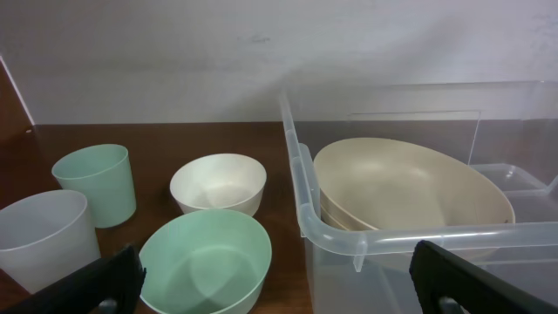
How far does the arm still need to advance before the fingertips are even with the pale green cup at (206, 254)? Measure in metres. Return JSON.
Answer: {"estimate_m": 0.157}
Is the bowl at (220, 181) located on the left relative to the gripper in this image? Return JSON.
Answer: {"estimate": true}
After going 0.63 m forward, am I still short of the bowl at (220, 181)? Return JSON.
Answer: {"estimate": false}
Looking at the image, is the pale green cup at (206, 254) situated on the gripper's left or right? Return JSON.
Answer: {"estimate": "left"}
